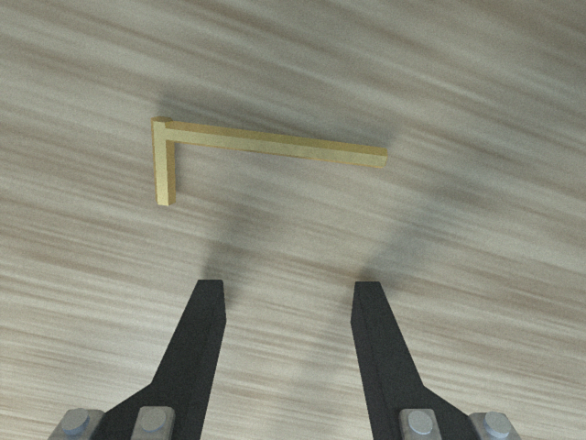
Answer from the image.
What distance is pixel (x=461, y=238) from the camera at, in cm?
11.0cm
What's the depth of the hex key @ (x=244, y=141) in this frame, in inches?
3.5in
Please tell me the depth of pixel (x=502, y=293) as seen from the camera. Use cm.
12.1cm
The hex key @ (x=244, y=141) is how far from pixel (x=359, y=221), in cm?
4.0cm
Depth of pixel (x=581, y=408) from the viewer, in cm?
15.2cm
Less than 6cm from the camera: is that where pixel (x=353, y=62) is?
no
